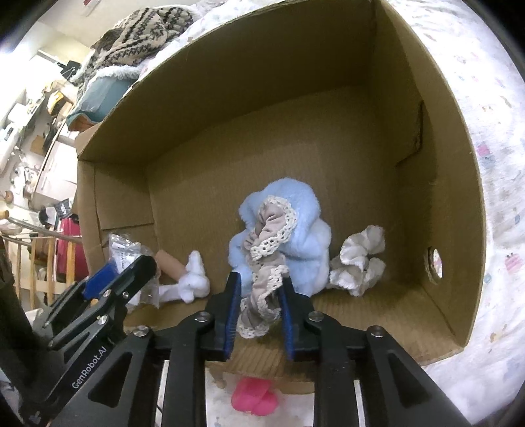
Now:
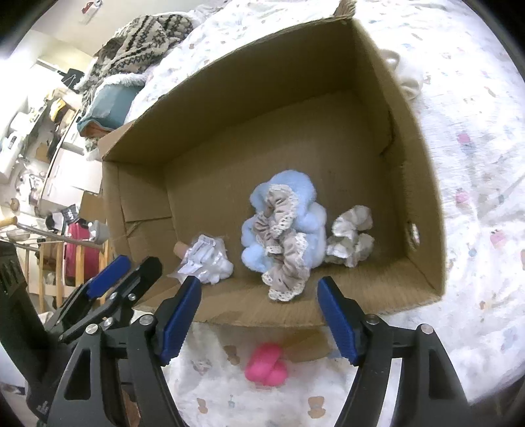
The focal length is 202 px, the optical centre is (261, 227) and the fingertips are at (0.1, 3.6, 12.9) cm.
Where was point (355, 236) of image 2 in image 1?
[366, 263]
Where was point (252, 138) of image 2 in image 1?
[244, 137]
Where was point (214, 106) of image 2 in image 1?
[199, 98]
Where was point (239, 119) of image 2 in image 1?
[229, 114]
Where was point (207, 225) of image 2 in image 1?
[190, 235]
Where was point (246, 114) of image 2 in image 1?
[238, 108]
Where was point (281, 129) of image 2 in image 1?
[279, 128]
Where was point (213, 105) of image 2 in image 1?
[198, 96]
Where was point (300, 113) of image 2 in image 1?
[301, 109]
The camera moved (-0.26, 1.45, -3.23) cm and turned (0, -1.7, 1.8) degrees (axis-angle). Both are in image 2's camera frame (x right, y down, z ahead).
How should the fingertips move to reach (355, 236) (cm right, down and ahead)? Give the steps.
In image 1: (366, 263)
Lens distortion: too large to triangulate
Estimated depth ≈ 15.4 cm
Right of the camera ≈ 7.8 cm
Down from the camera ≈ 0.7 cm
From the fingertips = (right, down, depth) - fingertips = (7.8, 0.7, 15.4) - (0.1, 3.6, 12.9) = (7.7, -2.9, 2.5) cm
Between the fingers? no
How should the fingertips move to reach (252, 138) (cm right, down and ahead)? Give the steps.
In image 1: (244, 137)
Lens distortion: small
Corrected for the turn = (244, 137) rotated by (0, 1.7, -1.8) degrees = (247, 138)
Parallax in x = 247 - 252 = -5 px, too small to triangulate
Estimated depth ≈ 20.8 cm
Right of the camera ≈ -0.9 cm
Down from the camera ≈ -9.9 cm
From the fingertips = (right, down, depth) - fingertips = (-0.9, -9.9, 20.8) - (0.1, 3.6, 12.9) = (-1.0, -13.5, 7.9) cm
Between the fingers? no
